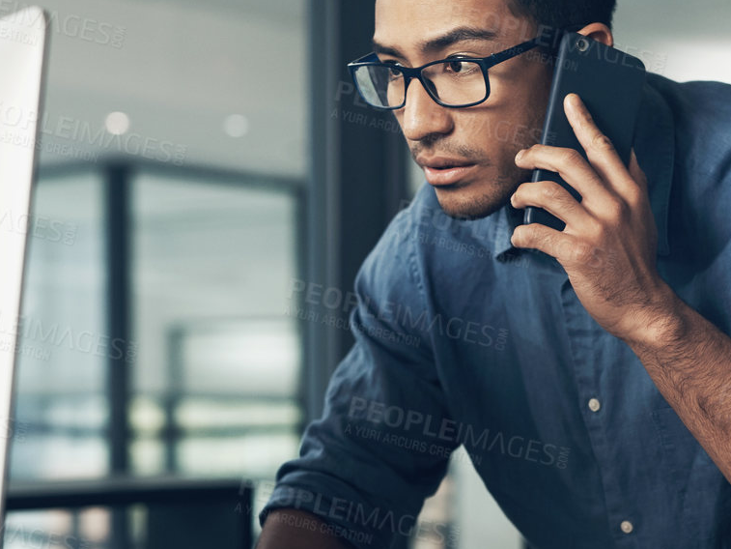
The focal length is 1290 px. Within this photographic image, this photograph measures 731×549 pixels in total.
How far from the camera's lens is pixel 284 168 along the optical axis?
6.22 meters

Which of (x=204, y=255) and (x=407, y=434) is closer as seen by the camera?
(x=407, y=434)

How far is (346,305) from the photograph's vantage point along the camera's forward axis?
259cm

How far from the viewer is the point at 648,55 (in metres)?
2.79

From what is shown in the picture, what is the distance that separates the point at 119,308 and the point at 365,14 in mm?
3550

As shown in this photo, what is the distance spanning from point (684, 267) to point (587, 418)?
0.20 m

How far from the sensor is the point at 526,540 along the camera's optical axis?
5.04 feet

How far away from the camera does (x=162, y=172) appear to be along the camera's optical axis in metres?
6.12

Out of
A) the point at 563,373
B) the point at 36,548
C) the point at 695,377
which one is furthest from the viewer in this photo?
the point at 36,548

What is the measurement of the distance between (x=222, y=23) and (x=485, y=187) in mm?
4112

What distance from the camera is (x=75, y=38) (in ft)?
17.1

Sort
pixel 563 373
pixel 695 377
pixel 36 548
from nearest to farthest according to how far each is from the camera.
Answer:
pixel 695 377 < pixel 563 373 < pixel 36 548

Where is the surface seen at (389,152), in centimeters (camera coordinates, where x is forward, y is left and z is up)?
(271, -5, 25)

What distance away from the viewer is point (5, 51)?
0.77 m

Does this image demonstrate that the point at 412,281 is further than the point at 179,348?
No

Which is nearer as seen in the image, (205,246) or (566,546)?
(566,546)

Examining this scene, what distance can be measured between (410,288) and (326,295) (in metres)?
1.04

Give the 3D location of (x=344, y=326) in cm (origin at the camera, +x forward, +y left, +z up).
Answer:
(260, 4, -10)

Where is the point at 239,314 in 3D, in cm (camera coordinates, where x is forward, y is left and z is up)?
(601, 58, -19)

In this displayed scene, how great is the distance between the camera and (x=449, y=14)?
1.38 meters

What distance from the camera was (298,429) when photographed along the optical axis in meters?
3.33

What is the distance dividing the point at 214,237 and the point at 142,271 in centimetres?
40

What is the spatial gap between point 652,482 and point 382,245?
18.4 inches
